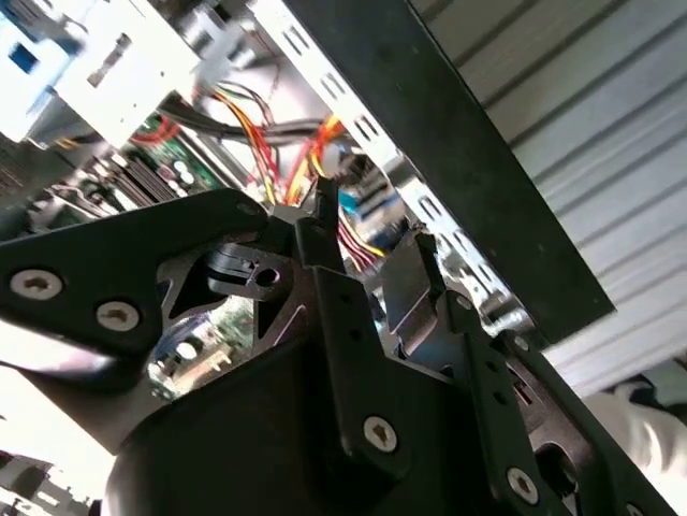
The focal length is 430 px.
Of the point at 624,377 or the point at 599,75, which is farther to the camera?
the point at 624,377

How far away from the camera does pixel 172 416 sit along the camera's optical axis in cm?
5.9

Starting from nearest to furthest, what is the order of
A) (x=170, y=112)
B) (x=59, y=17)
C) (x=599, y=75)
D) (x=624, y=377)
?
1. (x=59, y=17)
2. (x=170, y=112)
3. (x=599, y=75)
4. (x=624, y=377)

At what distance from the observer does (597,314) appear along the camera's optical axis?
216 millimetres

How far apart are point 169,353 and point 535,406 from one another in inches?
16.81

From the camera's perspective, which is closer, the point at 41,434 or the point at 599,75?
the point at 41,434

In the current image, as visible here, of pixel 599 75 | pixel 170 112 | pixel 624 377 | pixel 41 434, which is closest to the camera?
pixel 41 434

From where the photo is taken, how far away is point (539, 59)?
12.65 inches

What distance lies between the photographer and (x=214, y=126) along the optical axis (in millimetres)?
294

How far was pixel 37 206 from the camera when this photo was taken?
35.4 centimetres

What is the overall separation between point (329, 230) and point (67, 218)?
1.207 ft

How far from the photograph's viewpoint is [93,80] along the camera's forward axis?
7.34 inches

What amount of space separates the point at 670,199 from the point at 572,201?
8.2 centimetres

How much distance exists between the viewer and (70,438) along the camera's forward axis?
61mm

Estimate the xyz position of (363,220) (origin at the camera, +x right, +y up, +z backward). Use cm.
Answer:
(1.3, 2.1, -25.4)

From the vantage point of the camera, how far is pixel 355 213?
26.6cm

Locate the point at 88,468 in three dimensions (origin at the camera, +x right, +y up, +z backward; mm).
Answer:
(-36, -31, -60)

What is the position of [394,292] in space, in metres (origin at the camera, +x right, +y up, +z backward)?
(0.018, -0.012, -0.143)

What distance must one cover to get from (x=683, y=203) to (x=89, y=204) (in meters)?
0.518

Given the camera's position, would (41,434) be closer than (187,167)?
Yes

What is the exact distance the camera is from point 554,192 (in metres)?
0.370

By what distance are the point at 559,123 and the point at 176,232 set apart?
1.139ft

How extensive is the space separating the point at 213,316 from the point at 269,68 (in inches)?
9.63
